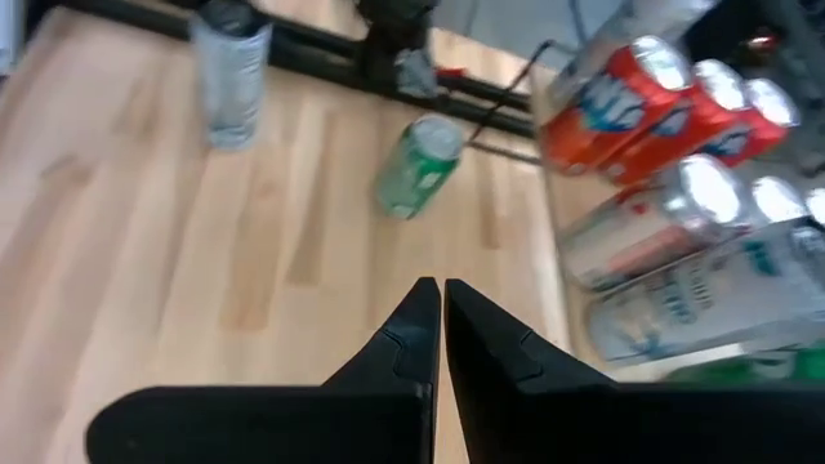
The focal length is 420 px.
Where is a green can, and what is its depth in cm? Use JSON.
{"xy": [418, 164], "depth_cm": 39.9}
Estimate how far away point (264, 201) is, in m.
0.440
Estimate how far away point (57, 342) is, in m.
0.323
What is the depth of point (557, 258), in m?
0.367
